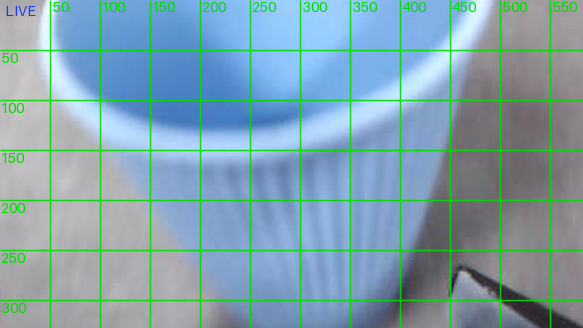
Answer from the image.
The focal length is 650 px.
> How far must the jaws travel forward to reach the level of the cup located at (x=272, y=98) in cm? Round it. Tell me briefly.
Around 6 cm to go.
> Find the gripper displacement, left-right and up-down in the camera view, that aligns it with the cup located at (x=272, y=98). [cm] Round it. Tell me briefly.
Just 1 cm to the right and 2 cm up.
